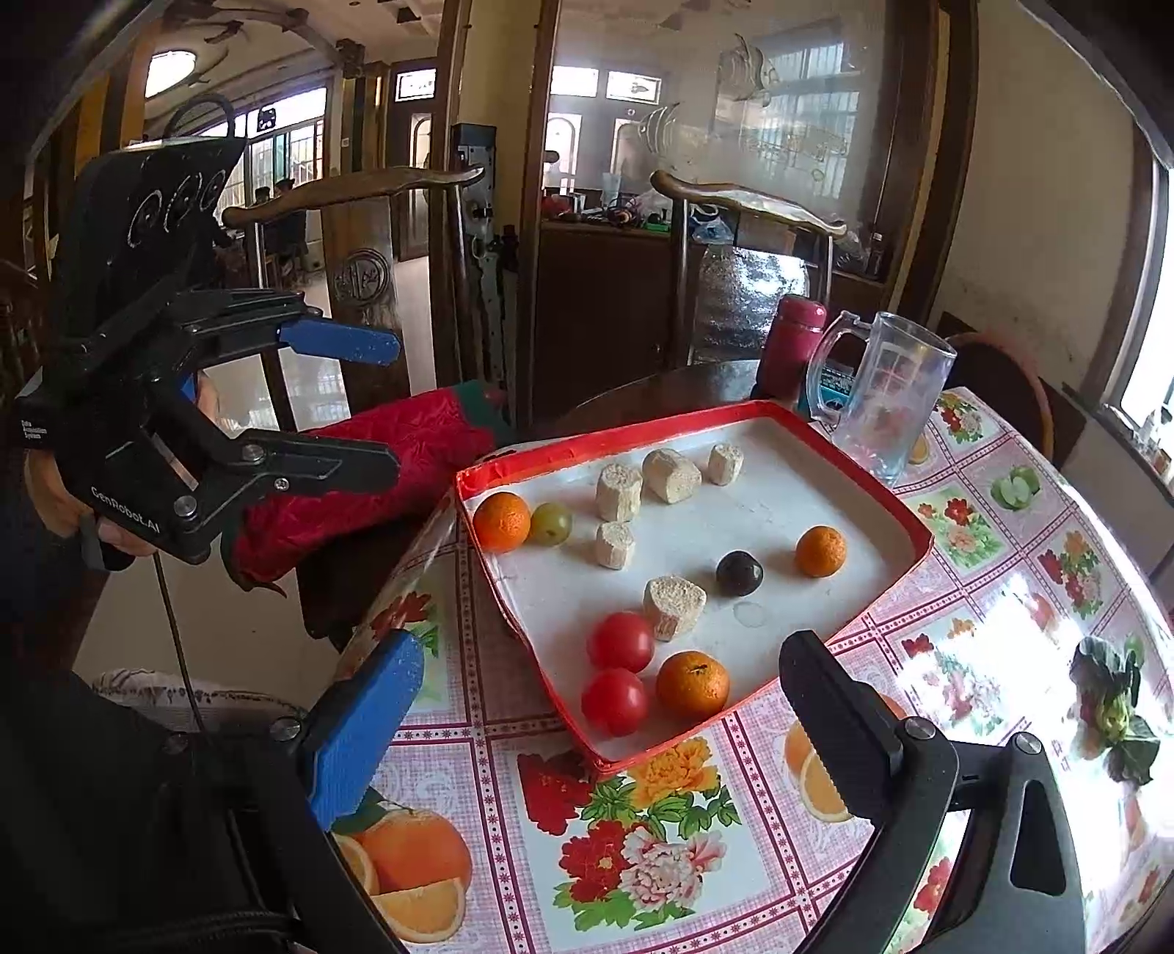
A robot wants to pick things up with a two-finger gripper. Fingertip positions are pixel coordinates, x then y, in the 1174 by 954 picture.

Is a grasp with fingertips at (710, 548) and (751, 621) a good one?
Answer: Yes

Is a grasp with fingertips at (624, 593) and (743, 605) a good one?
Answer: No

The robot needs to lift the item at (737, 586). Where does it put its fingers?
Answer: [[699, 564], [770, 600]]

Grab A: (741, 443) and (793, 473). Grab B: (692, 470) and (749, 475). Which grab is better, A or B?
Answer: B

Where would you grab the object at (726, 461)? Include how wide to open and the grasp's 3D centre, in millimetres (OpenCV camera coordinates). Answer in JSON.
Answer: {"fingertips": [[694, 464], [748, 482]], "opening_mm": 45, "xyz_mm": [95, -25, 341]}

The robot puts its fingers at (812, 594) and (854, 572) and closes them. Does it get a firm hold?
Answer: No

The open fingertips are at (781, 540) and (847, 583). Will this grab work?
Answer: Yes

